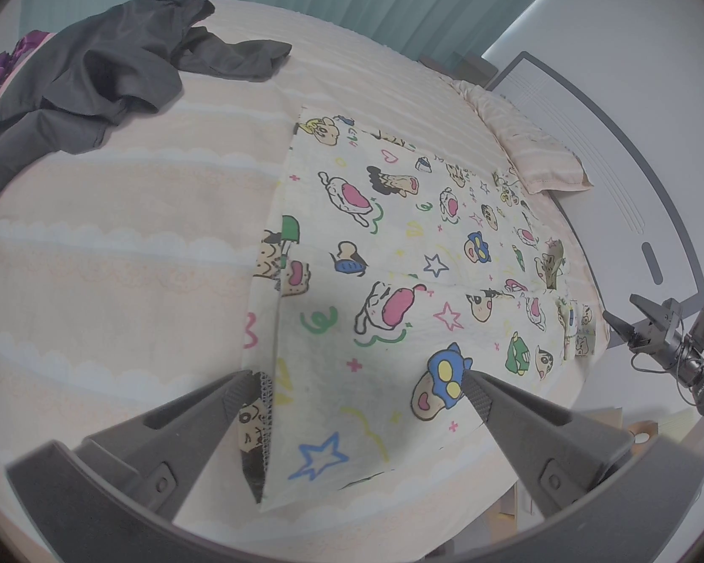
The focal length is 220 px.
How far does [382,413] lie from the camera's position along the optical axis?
10.6cm

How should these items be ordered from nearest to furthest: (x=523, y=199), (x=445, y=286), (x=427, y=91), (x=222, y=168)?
(x=222, y=168) → (x=445, y=286) → (x=523, y=199) → (x=427, y=91)

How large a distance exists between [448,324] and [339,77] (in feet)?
1.319

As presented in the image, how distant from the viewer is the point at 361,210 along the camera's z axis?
173 millimetres

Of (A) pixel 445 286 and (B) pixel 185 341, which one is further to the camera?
(A) pixel 445 286

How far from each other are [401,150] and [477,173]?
202mm

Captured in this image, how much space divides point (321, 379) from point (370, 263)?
3.39 inches

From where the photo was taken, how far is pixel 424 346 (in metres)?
0.137

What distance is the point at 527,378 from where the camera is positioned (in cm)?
18.3

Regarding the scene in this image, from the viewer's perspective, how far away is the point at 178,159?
0.123 metres

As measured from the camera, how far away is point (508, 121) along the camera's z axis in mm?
577

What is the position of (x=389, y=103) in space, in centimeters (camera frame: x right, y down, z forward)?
(6.5, -31.2, 31.0)

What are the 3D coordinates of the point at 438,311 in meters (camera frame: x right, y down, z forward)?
(0.065, 0.023, 0.158)

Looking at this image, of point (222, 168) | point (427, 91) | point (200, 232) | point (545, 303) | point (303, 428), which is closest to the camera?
point (303, 428)

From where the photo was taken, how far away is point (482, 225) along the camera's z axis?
0.877 feet

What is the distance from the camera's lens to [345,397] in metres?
0.102

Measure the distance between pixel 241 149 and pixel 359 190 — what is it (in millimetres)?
106

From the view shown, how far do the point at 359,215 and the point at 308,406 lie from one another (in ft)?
0.448

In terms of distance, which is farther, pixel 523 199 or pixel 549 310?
pixel 523 199

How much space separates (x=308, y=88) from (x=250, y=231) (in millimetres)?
243

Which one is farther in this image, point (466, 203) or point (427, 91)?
point (427, 91)

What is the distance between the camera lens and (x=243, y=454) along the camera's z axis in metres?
0.084

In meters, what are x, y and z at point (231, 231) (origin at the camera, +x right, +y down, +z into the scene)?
(-0.076, -0.031, 0.125)
